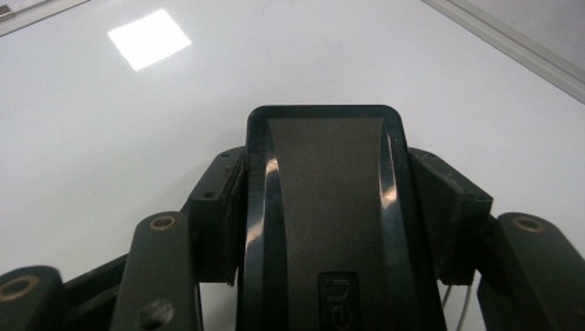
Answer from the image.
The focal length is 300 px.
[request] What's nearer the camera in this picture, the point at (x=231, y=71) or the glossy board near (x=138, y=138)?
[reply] That would be the glossy board near (x=138, y=138).
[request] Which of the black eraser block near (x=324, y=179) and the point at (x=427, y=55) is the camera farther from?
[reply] The point at (x=427, y=55).
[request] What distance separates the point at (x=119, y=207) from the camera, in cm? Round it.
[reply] Somewhere near 11 cm.
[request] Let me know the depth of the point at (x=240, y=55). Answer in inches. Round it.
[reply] 6 in from the camera.
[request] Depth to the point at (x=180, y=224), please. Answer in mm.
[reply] That's 66 mm.
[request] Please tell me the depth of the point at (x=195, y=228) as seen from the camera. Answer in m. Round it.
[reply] I'd say 0.07 m.
